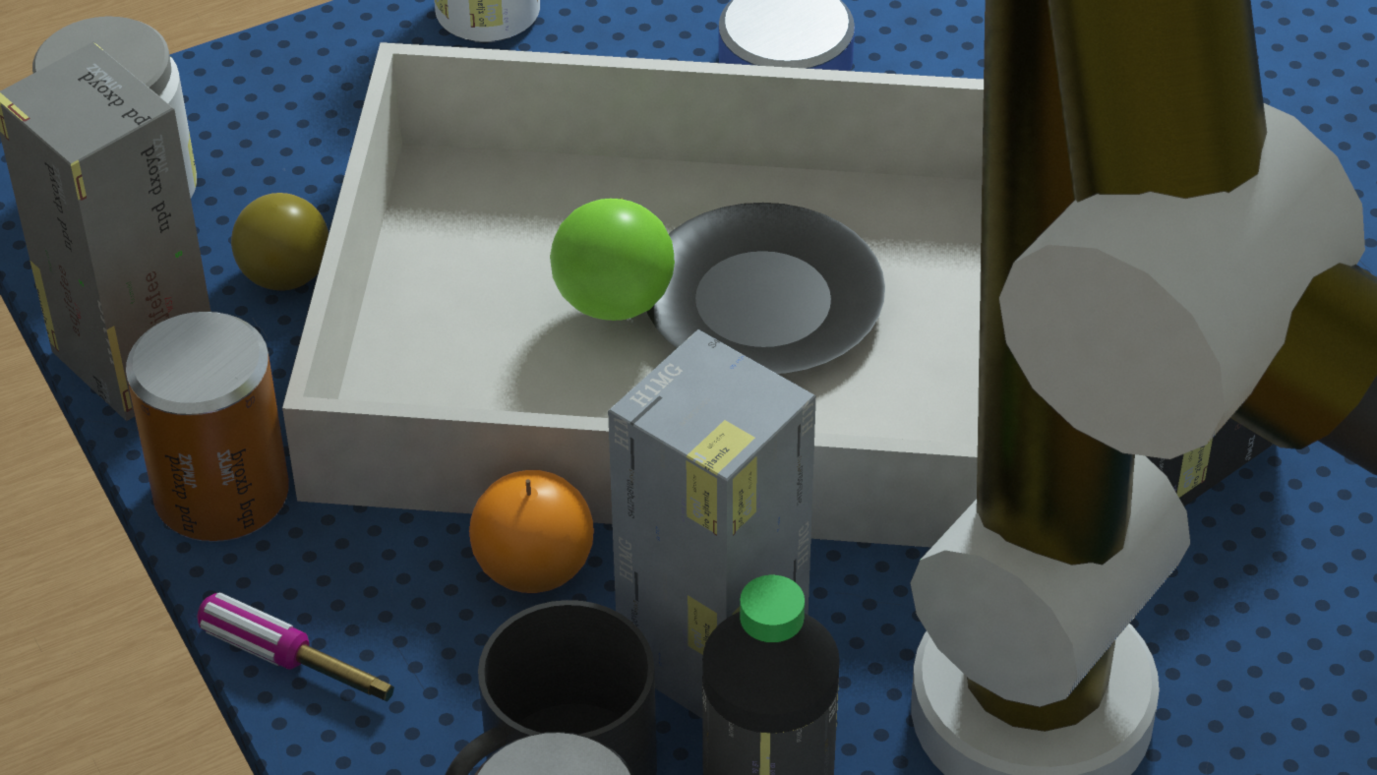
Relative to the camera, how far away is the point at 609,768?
1.333 m

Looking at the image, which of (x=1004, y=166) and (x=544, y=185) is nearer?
(x=1004, y=166)

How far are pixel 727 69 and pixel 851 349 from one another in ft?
0.625

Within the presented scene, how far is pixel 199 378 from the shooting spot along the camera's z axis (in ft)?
4.955

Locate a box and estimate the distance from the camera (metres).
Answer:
(101, 211), 1.531 metres

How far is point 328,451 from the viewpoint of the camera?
5.135ft

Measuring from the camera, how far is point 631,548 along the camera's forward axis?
1437 millimetres

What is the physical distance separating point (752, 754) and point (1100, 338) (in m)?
0.418

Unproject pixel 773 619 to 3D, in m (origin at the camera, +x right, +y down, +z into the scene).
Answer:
(0.039, 0.107, 1.350)

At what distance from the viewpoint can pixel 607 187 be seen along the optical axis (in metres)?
1.764

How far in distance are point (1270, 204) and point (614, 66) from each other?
74.8 cm

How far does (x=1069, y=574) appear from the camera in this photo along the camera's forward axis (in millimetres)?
1351

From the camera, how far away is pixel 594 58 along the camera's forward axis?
1.736m

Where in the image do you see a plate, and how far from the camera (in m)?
[771, 284], 1.700 m

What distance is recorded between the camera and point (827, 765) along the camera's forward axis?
142.6 cm

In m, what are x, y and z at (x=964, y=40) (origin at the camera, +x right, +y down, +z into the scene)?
(0.176, -0.221, 1.860)

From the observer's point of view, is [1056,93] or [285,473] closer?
[1056,93]

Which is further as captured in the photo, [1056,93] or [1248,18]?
[1056,93]

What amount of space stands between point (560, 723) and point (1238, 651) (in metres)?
0.356
